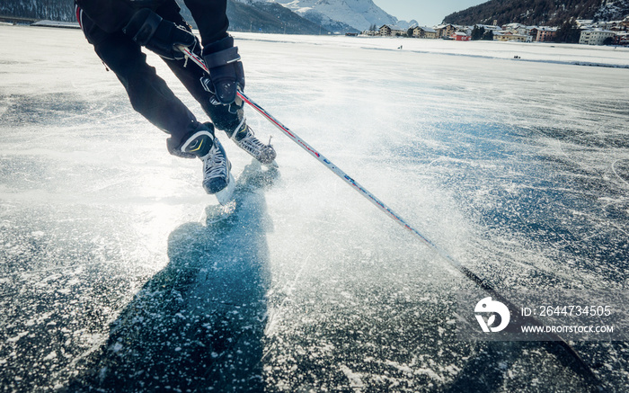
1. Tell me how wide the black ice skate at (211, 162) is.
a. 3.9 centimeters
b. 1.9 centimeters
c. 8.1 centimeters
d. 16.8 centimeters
c.
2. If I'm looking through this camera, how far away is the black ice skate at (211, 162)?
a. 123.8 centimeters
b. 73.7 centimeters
a.
